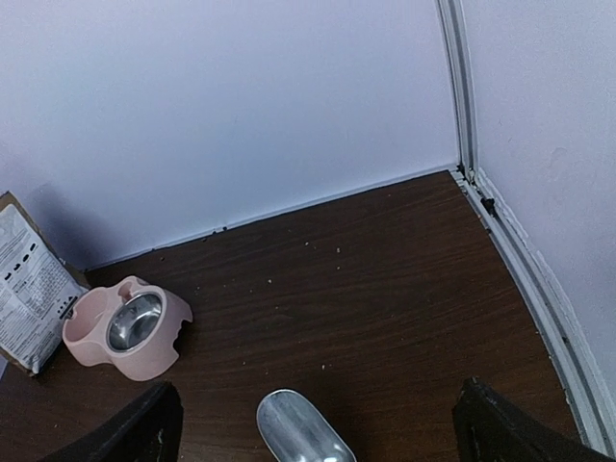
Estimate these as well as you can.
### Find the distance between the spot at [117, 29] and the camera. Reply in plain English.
Its depth is about 41.1 cm.

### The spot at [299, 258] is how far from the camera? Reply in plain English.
Its depth is about 50.2 cm.

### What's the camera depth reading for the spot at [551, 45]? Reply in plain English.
Estimated at 22.2 cm.

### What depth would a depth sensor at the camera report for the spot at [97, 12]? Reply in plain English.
The depth is 38.7 cm.

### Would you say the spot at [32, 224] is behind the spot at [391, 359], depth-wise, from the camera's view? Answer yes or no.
yes

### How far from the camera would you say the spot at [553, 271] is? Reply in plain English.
It's roughly 33.0 cm from the lens.

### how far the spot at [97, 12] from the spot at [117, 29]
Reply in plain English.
Close to 5.5 cm.

